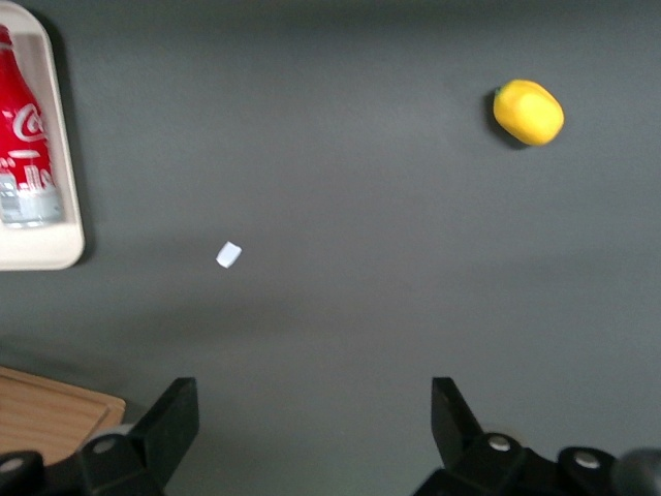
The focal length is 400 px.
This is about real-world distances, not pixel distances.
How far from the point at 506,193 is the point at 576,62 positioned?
0.527 feet

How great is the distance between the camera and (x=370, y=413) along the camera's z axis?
53.8cm

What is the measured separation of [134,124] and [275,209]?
172 millimetres

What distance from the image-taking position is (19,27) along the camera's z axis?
1.267 ft

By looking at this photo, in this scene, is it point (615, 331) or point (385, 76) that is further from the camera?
point (615, 331)

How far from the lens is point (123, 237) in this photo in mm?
449

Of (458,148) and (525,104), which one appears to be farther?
(458,148)

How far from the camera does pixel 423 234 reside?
1.566 ft

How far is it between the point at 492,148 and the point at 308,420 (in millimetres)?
415

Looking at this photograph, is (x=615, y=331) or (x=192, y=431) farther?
(x=615, y=331)

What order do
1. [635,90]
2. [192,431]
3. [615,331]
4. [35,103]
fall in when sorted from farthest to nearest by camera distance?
[615,331]
[635,90]
[35,103]
[192,431]

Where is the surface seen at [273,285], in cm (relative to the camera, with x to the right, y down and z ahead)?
(-7.5, 4.5, 47.8)

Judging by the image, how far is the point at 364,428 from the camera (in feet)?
1.78

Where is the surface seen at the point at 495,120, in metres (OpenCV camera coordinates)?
(0.182, -0.146, 0.450)

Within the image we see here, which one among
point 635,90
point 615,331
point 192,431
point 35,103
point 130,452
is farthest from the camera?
point 615,331

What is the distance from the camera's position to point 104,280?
460 mm

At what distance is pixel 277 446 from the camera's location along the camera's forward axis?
21.24 inches

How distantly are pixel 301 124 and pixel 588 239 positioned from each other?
1.255ft

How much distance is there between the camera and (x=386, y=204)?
464mm

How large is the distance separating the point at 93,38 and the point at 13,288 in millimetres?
293

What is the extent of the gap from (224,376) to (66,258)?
0.756 ft

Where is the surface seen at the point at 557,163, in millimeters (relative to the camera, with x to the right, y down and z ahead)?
(263, -101, 469)

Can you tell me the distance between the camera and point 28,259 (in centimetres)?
44.6
